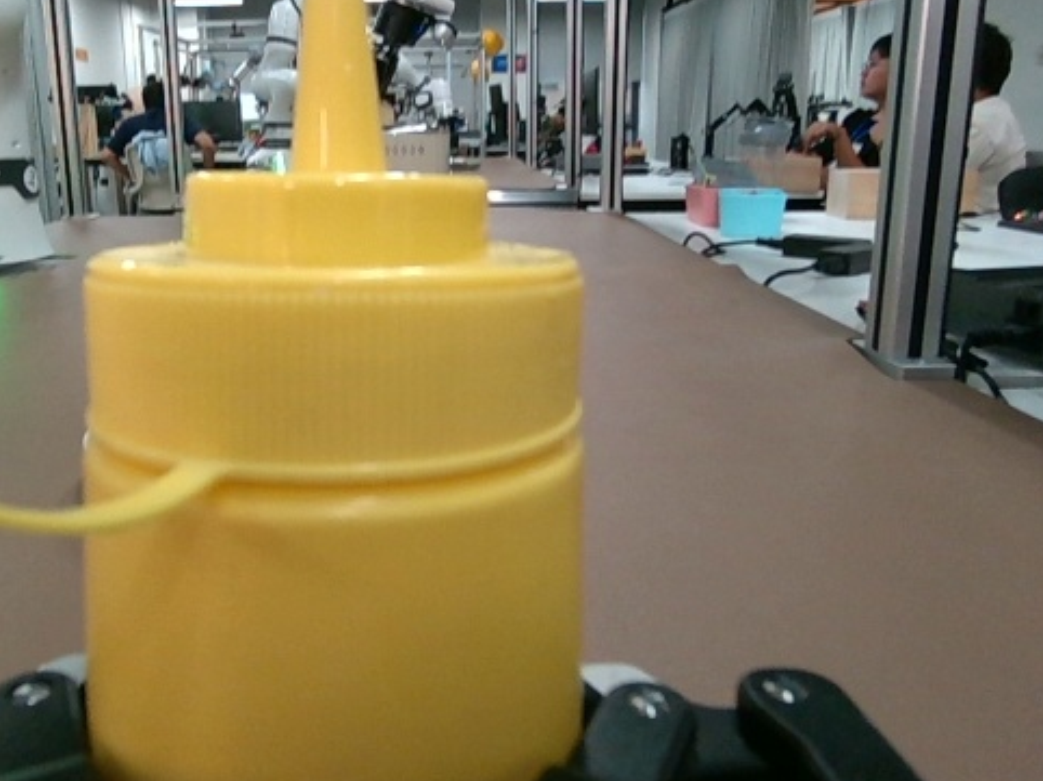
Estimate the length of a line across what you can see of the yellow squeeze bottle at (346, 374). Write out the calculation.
Actual span ≈ 5.2 cm
Endpoints: (91, 374), (576, 374)
Span in the image = 576 - 91 = 485 px
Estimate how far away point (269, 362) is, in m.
0.078
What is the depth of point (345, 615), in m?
0.080
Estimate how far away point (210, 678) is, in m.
0.082
